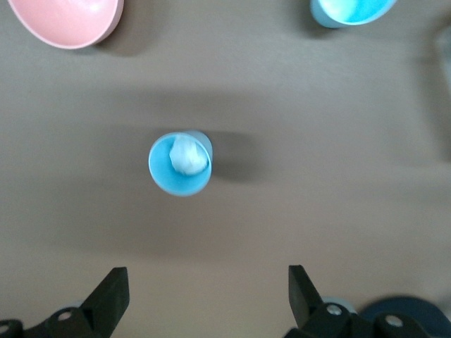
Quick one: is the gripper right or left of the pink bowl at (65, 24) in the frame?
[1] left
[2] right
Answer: 2
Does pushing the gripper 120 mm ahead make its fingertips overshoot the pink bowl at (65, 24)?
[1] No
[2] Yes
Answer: 1
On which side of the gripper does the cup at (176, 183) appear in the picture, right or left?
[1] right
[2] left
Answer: 2
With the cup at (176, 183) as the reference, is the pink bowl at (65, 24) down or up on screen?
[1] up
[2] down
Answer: 1
